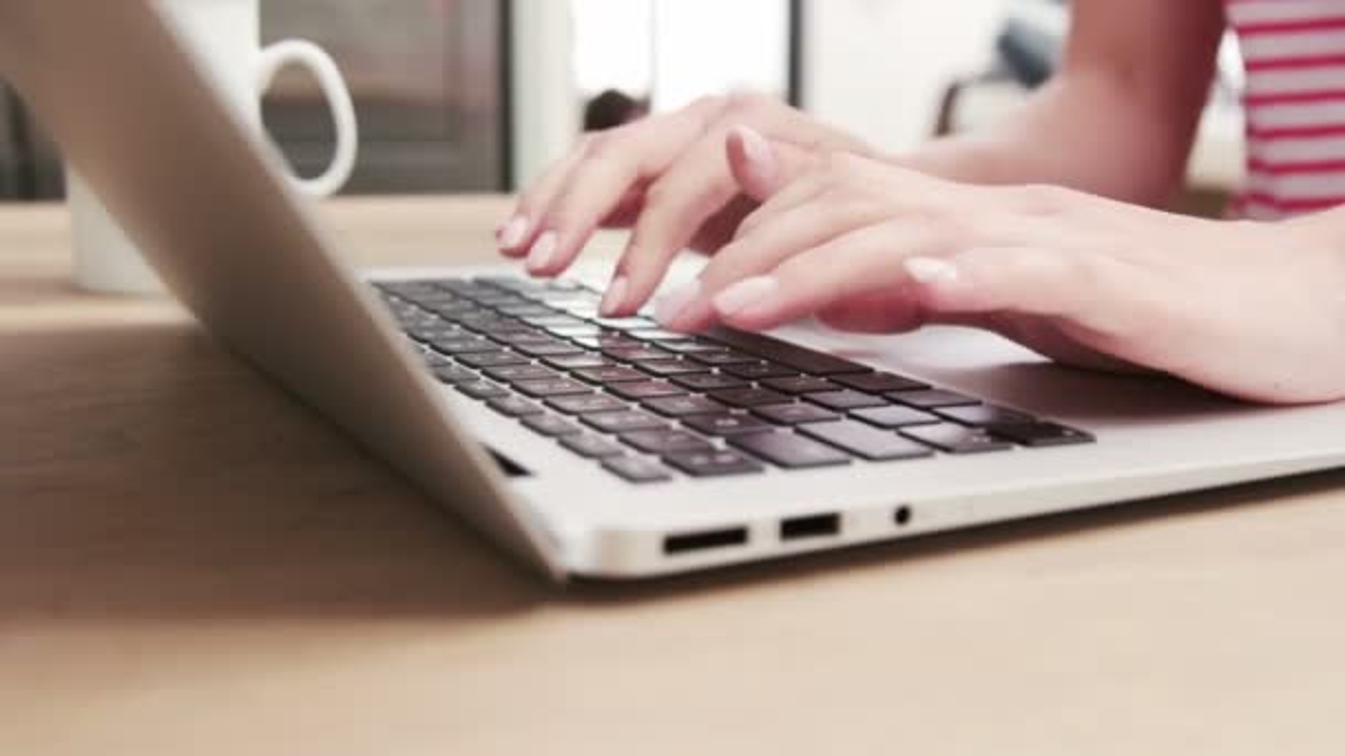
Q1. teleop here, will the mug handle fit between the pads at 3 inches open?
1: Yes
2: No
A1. 1

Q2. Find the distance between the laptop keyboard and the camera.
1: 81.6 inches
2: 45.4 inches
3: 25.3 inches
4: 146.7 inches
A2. 3

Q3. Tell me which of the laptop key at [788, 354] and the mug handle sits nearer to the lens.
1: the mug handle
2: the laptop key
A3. 2

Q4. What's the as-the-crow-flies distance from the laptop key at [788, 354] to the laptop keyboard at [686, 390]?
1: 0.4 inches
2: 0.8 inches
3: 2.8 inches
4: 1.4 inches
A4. 3

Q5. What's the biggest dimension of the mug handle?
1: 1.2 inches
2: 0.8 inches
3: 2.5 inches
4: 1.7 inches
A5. 3

